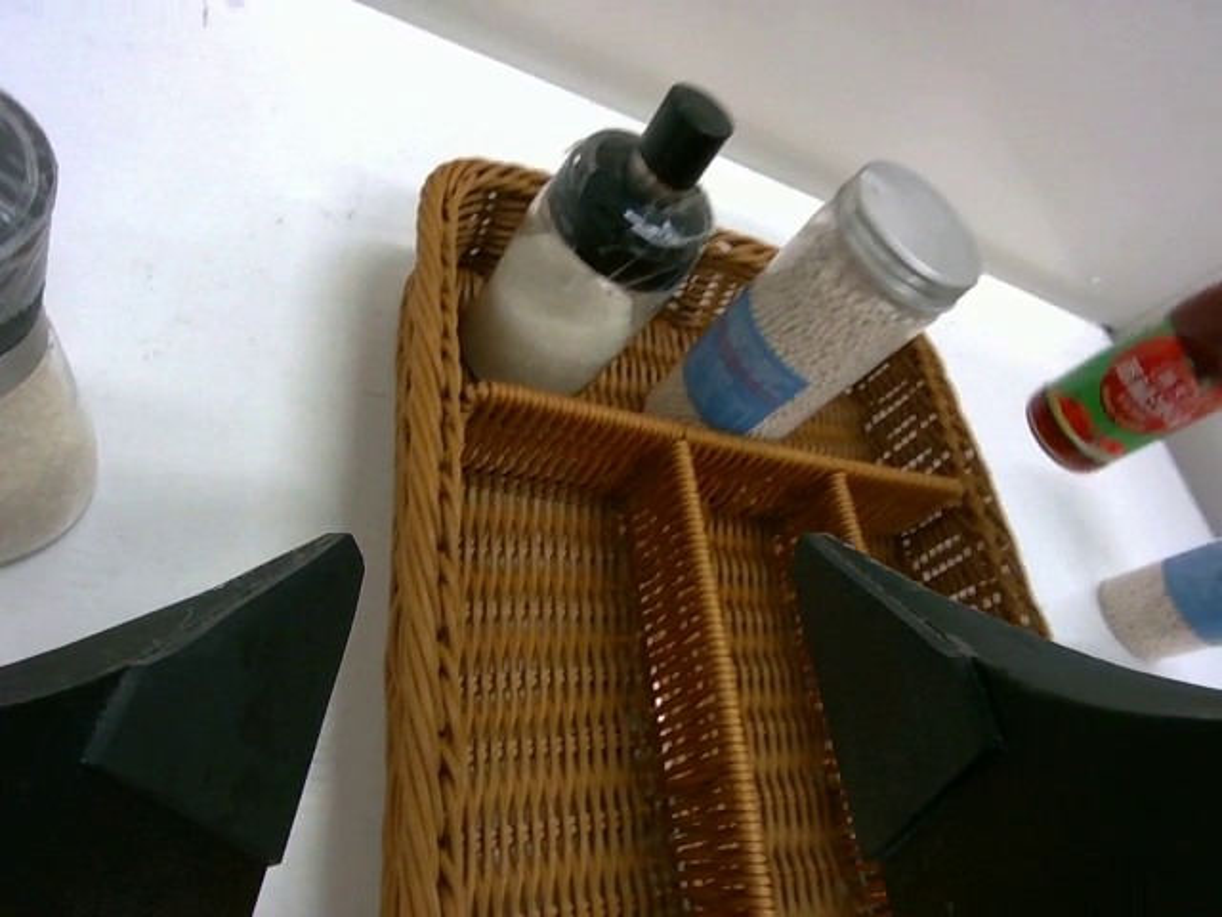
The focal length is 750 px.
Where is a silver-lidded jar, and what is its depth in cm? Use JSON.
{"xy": [884, 258], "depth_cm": 24.6}
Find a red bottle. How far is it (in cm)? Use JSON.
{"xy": [1156, 381], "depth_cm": 32.7}
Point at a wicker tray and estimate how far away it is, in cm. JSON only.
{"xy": [608, 746], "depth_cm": 27.1}
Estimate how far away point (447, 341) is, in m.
0.261
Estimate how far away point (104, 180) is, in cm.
29.8
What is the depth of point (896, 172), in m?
0.265
